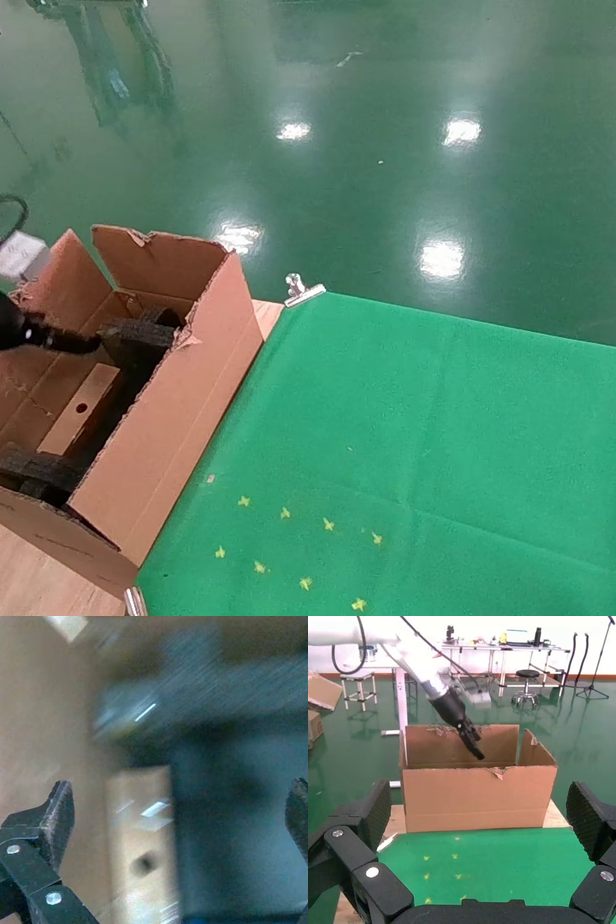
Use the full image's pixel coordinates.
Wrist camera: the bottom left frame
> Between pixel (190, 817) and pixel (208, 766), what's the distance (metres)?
~0.049 m
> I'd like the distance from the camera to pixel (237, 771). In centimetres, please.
~31.4 cm
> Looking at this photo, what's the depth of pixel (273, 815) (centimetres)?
~30.8 cm
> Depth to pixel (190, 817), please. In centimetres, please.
~31.8 cm
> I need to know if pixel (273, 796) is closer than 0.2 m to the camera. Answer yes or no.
No
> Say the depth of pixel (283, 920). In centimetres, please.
~29.8 cm
